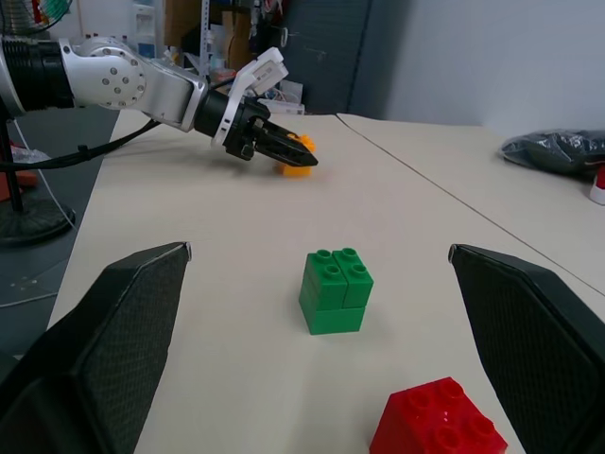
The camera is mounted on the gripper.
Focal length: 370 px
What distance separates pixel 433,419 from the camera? Approx. 13.3 cm
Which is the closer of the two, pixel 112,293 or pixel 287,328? Pixel 112,293
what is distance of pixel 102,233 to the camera Approx. 28.5 cm
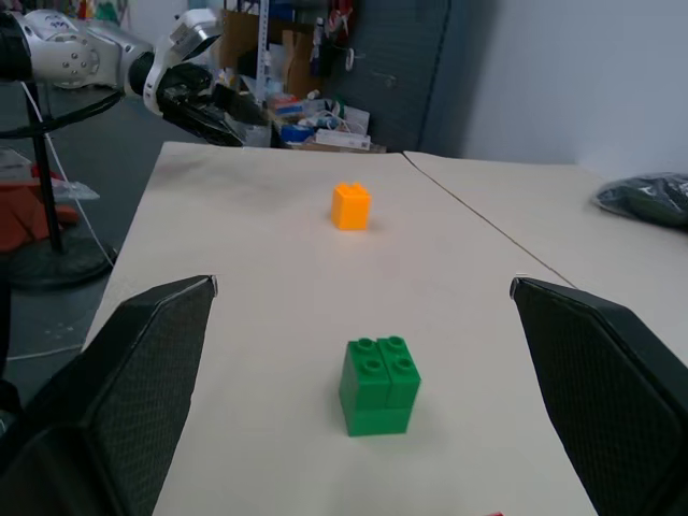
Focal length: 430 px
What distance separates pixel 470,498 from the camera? Approx. 19.1 cm
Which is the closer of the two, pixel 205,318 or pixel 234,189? Pixel 205,318
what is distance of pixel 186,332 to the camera Approx. 8.2 cm
